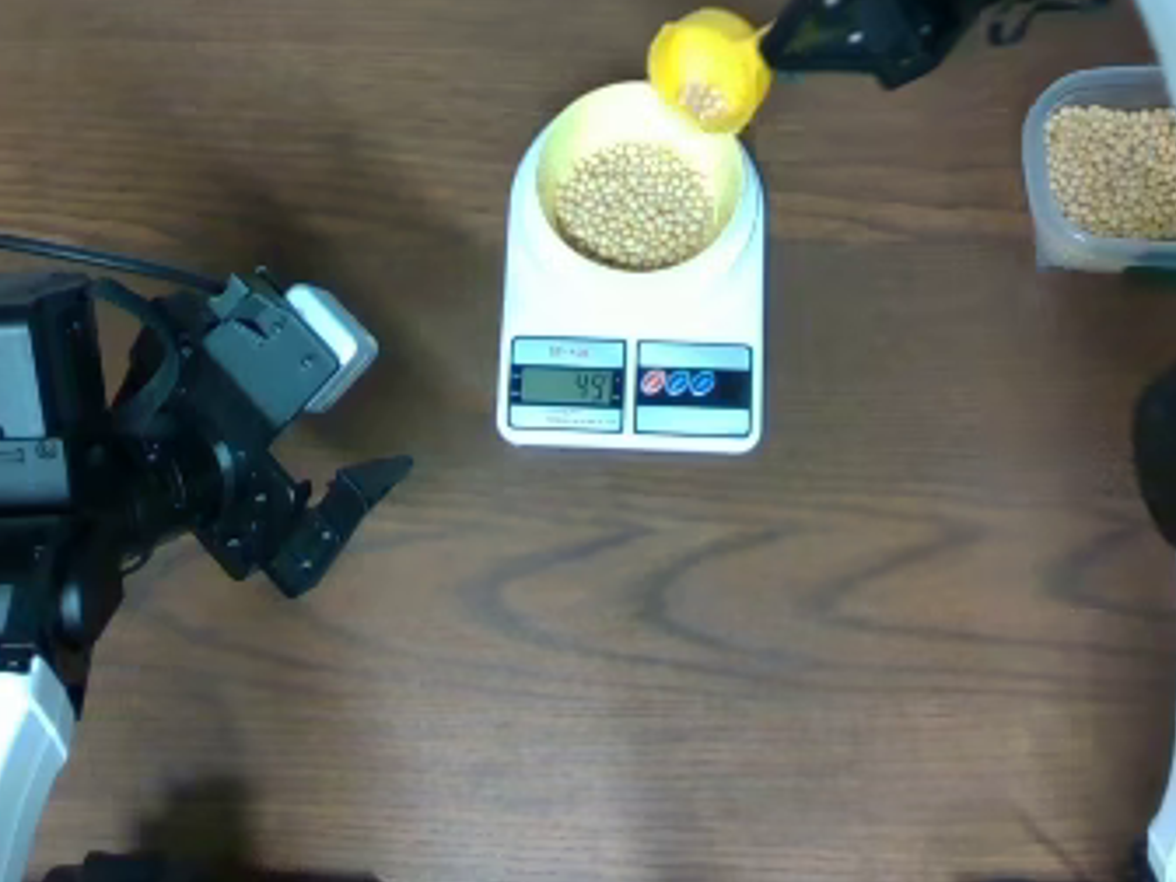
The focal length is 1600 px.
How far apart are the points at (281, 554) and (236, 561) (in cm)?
2.2
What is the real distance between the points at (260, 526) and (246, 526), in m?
0.009
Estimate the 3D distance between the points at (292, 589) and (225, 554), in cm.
3.4
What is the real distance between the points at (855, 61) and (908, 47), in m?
0.060
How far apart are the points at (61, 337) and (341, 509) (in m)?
0.153
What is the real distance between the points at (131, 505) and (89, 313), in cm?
8.0
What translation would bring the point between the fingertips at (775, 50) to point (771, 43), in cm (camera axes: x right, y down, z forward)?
-0.3, -0.2, -0.7
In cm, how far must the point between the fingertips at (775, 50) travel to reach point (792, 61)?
1.4
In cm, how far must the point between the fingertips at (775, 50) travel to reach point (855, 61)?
5.2
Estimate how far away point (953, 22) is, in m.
0.723
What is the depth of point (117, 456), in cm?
65.4
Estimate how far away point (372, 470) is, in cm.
71.6
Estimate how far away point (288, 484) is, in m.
0.673
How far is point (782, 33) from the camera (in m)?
0.784
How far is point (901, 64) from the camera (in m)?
0.708
